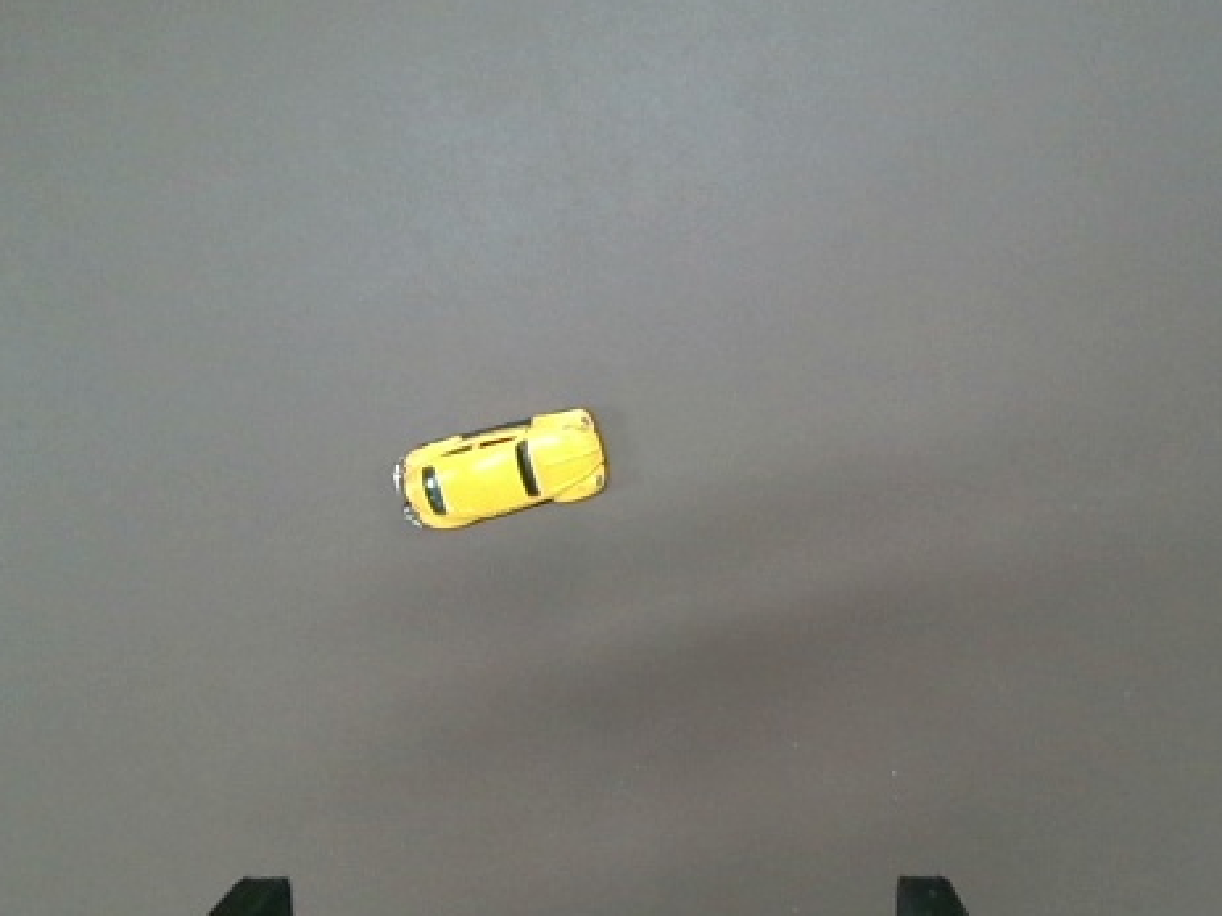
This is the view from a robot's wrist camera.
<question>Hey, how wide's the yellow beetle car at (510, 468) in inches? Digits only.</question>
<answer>2</answer>
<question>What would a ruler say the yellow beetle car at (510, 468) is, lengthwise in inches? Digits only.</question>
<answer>4</answer>
